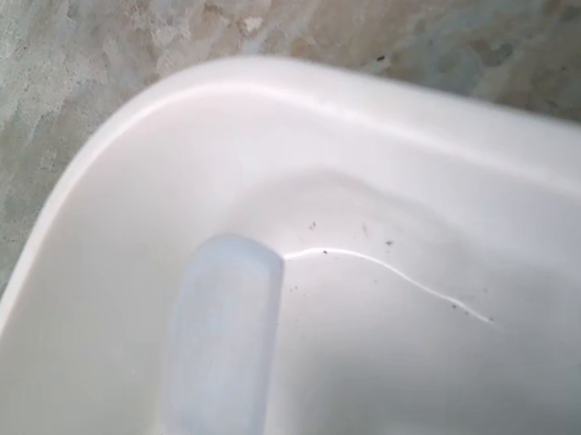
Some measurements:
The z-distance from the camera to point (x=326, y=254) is 11.5 cm.
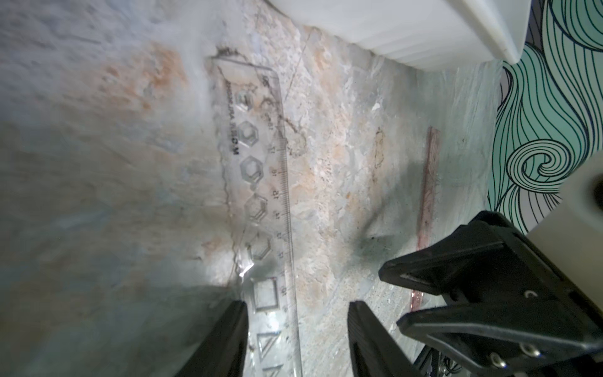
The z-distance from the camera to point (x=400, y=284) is 16.3 cm.
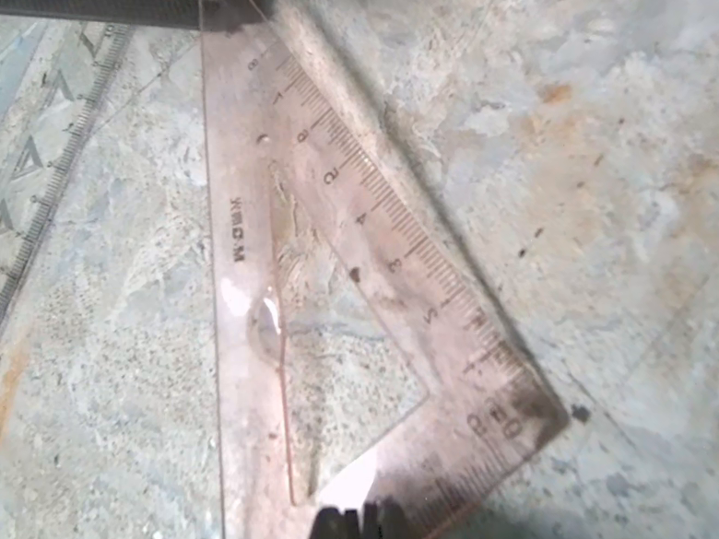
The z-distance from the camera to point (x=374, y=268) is 11.4 cm.
